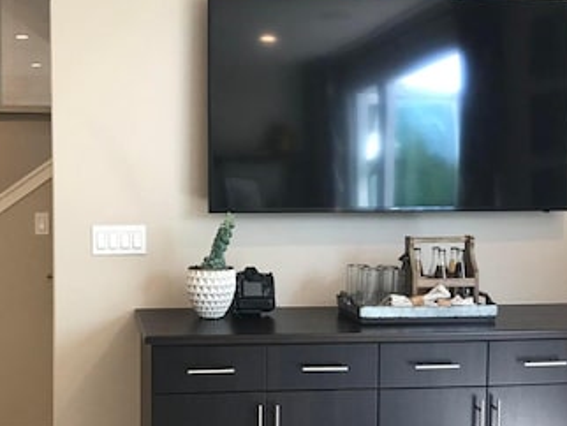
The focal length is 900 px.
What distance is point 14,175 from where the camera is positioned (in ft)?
17.9

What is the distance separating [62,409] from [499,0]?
2.27 metres

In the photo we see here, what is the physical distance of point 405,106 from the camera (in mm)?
3476

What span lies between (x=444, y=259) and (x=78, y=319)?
1.39 m

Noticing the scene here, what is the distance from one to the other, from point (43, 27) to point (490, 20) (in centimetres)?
294

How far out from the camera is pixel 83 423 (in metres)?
3.38

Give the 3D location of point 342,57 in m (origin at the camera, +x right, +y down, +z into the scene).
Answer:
(0.22, -0.58, 3.42)

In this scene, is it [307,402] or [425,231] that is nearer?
[307,402]

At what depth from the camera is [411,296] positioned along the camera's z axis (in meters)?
3.29

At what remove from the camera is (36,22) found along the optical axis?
5.40 meters

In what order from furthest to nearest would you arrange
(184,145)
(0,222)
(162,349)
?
(0,222) → (184,145) → (162,349)

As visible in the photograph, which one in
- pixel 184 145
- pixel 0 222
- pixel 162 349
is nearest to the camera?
pixel 162 349

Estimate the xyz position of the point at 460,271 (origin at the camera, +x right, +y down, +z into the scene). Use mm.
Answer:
(650, 219, 3372)

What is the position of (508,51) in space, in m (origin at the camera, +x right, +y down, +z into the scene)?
(0.85, -0.61, 3.56)

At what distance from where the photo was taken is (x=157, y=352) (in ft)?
9.38

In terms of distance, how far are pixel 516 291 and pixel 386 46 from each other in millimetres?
1126

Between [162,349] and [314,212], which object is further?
[314,212]

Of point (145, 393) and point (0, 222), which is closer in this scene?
point (145, 393)

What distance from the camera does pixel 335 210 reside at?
3422 mm

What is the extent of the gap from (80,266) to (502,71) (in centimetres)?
177

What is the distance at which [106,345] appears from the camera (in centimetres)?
336

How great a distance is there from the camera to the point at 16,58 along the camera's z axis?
537 centimetres

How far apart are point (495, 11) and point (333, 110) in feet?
2.42
